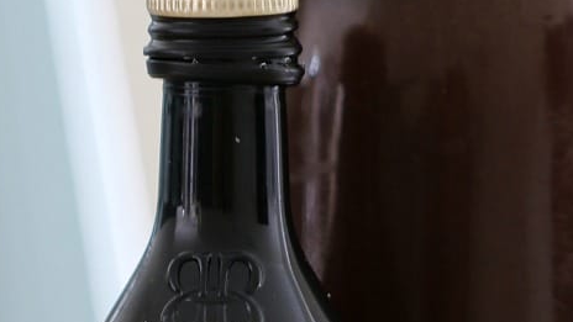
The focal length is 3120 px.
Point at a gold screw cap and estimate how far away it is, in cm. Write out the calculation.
Pixel: (220, 3)
Opposite edges: (147, 5), (296, 0)
Size in the image = √((296 - 147)² + (5 - 0)²) = 149 px
True size ≈ 2.2 cm
Depth = focal length × true size / size in the image = 3120 × 2.2 / 149 = 46.1 cm
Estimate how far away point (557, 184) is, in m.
0.489
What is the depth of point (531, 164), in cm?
48.6
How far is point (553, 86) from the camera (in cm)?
48.7
